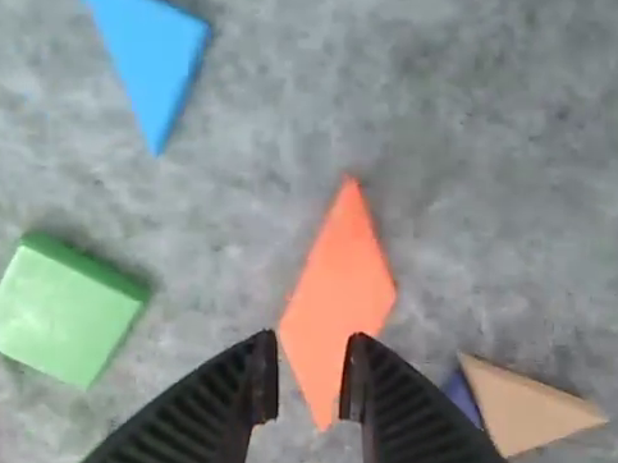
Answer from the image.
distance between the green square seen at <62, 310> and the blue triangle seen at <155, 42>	8cm
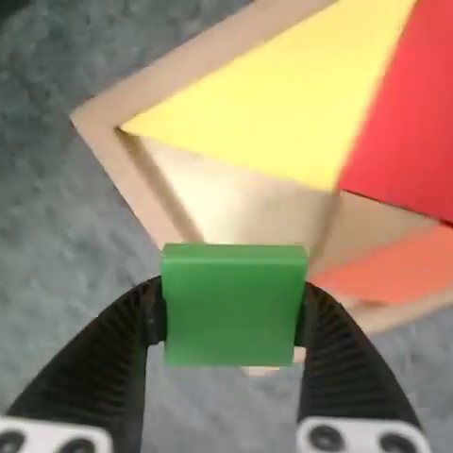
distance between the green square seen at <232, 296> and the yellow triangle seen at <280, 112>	6cm
